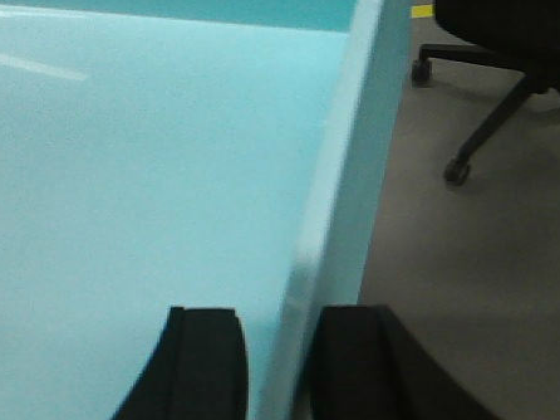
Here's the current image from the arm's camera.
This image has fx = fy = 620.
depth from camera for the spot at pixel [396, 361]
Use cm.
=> 9.5 cm
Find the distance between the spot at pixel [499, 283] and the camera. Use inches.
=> 40.3 in
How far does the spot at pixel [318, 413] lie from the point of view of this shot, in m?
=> 0.100 m
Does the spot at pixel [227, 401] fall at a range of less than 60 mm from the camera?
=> No
